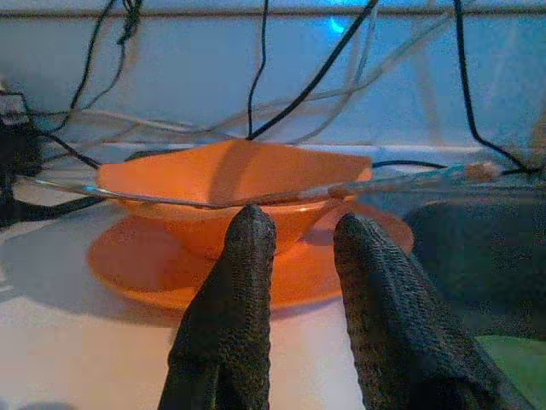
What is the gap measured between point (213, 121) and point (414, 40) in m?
0.273

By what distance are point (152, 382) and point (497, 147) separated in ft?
1.483

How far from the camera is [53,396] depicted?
0.493ft

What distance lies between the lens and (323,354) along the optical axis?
173mm

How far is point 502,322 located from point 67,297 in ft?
1.510

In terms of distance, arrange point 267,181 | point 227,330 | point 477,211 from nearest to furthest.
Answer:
point 227,330 → point 267,181 → point 477,211

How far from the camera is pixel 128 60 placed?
17.49 inches

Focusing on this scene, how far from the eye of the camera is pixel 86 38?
433 mm

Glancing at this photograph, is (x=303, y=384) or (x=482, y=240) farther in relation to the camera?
(x=482, y=240)

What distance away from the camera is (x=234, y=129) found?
0.464 metres

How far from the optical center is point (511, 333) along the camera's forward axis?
1.323 feet

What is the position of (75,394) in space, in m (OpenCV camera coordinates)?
(-0.090, 0.084, 0.152)

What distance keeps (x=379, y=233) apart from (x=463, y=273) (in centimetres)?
40.1

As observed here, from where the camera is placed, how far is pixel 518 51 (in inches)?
16.52

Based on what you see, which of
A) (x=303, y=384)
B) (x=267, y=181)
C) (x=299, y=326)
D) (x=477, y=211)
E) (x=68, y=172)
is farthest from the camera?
(x=68, y=172)

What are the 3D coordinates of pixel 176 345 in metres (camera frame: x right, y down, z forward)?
(-0.018, 0.025, 0.061)

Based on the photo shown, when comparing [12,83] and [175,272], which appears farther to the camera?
[12,83]

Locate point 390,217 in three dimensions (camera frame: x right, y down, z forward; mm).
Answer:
(95, 10, 291)

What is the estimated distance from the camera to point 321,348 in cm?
17.6

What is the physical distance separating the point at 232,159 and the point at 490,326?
1.189ft

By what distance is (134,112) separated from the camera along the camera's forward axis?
46.8cm

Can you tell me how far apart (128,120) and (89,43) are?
0.104 meters
